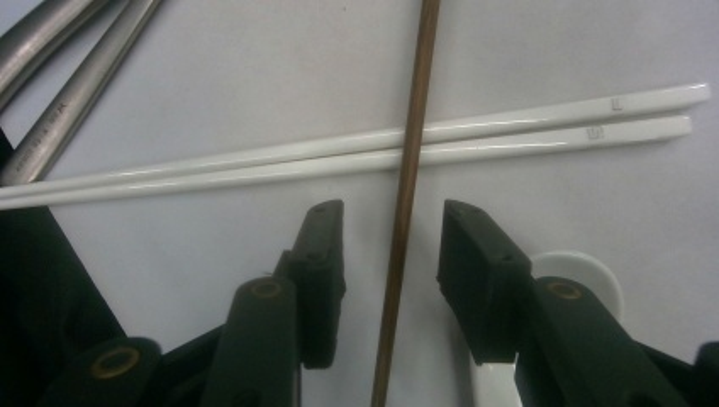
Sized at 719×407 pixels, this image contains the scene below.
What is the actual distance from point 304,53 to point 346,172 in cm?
4.6

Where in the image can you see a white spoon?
(585, 280)

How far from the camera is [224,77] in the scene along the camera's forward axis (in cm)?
13.4

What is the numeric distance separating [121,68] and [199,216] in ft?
0.203

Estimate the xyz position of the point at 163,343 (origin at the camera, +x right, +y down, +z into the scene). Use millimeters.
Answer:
(-71, 51, 133)

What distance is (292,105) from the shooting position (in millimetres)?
134

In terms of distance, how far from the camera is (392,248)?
0.130 meters

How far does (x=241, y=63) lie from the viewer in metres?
0.134

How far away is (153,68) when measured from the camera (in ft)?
0.443

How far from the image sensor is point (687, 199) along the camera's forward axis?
0.130 meters

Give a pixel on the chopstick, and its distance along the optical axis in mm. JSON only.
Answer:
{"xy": [418, 102], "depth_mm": 130}

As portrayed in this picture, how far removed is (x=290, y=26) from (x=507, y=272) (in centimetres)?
11.4

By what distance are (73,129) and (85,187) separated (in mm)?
21

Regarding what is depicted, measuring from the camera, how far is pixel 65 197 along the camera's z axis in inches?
5.27

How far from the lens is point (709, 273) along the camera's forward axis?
12.9 cm

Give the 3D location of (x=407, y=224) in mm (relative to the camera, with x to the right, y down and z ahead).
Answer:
(17, 8, 130)
